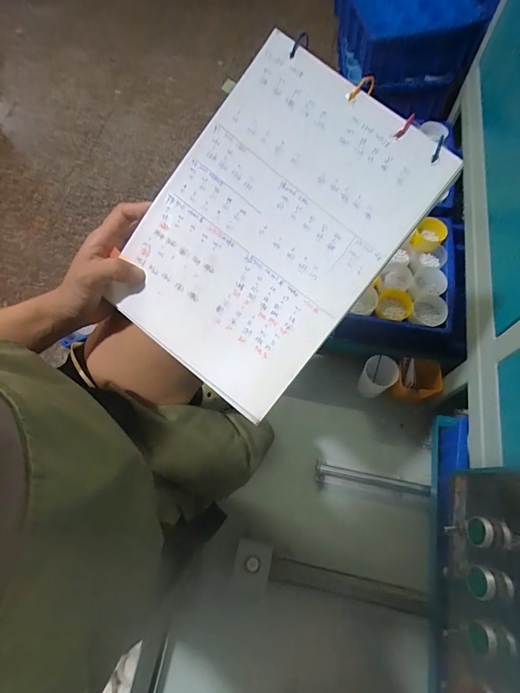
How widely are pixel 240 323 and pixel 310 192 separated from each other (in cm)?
13.4

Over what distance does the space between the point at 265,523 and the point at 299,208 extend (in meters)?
0.571

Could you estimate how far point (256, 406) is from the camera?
34.2 cm

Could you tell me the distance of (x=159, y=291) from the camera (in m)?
0.346

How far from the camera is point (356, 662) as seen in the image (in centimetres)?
55.8

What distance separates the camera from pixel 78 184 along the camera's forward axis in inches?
63.13

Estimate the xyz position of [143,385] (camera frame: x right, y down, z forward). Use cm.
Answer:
(-13.9, 4.6, 43.2)

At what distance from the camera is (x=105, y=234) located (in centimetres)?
34.5

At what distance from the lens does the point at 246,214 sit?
13.17 inches

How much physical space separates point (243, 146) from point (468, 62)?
84.0cm

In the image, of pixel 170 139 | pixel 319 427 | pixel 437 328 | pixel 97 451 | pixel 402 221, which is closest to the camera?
pixel 97 451

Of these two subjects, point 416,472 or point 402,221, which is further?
point 416,472

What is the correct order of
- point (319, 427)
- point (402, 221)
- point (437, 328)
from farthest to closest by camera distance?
point (319, 427)
point (437, 328)
point (402, 221)

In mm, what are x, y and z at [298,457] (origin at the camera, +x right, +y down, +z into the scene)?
(75, 220, 716)

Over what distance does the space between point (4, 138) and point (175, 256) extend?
2003mm

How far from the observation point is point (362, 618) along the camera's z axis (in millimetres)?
586

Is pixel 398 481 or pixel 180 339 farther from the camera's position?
pixel 398 481

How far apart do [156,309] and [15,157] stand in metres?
1.877

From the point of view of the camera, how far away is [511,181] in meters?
0.675

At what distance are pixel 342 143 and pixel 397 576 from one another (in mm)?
664

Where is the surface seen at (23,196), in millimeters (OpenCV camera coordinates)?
(-1036, -659, 1587)

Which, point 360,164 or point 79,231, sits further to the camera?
point 79,231

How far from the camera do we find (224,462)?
45.2cm
